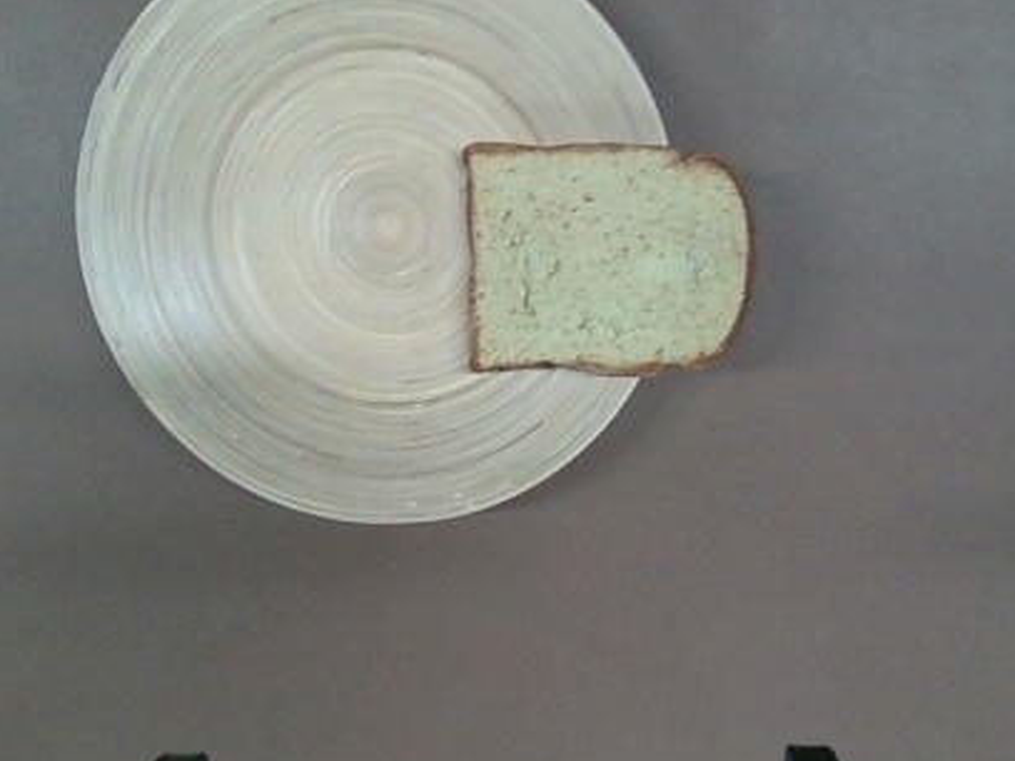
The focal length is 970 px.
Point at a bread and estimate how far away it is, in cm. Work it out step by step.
Location: (602, 260)
Endpoints: (473, 258), (750, 262)
Size in the image = sqrt((750 - 473)**2 + (262 - 258)**2) = 277 px
Actual size ~ 13.9 cm
Distance = focal length * actual size / size in the image = 970 * 13.9 / 277 = 48.7 cm
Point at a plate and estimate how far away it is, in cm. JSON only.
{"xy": [283, 218], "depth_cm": 51.0}
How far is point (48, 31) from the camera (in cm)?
50.3
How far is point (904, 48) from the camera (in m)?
0.495
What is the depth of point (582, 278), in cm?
47.6
